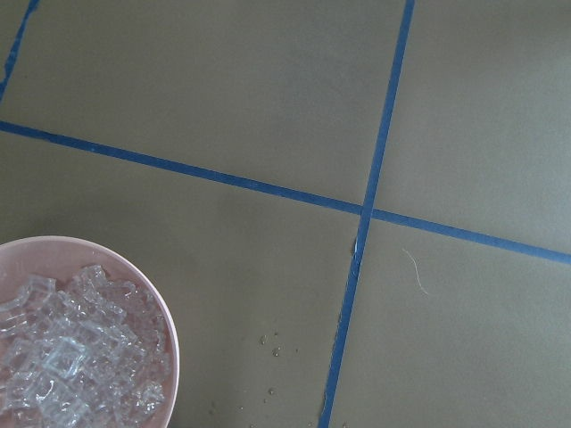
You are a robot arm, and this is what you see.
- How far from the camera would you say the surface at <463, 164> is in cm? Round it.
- 44 cm
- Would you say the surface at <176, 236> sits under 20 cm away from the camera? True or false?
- false
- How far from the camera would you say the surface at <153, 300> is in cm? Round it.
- 36 cm
